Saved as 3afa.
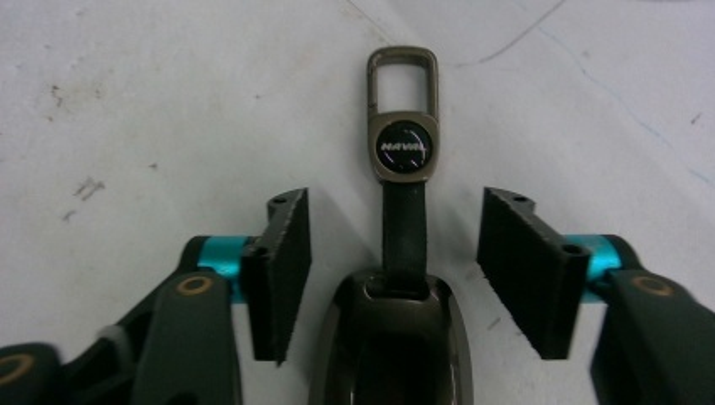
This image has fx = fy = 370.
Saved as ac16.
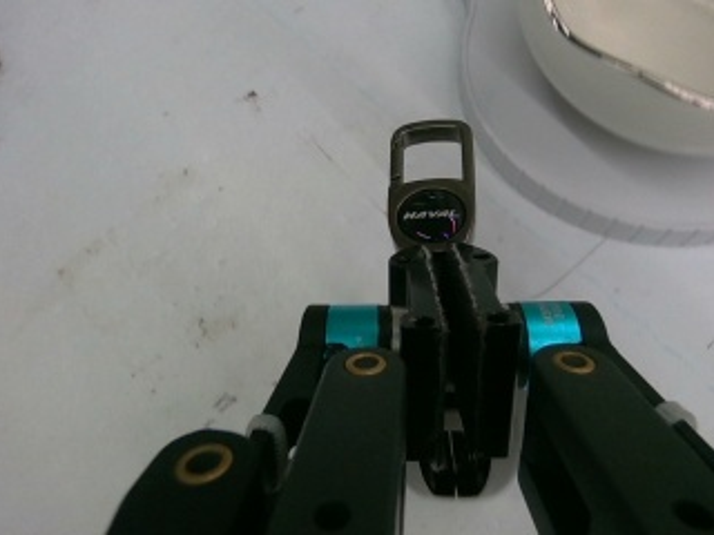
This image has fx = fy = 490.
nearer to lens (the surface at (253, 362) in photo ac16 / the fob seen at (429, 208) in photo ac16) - the fob seen at (429, 208) in photo ac16
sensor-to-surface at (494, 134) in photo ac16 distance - 0.197 meters
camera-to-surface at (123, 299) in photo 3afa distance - 0.105 meters
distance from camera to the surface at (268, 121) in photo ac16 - 0.233 meters
